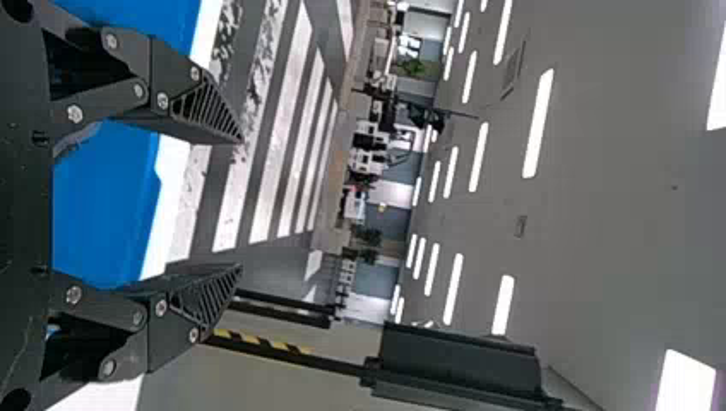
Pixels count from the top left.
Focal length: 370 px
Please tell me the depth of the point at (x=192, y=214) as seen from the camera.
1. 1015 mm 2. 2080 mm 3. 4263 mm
2
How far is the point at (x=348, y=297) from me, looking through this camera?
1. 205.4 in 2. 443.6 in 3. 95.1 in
2
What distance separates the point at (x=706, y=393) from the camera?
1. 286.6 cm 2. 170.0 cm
2
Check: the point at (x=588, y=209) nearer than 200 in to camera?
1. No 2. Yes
2
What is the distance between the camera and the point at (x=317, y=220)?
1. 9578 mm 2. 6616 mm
2
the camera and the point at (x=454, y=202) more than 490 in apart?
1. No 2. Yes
1
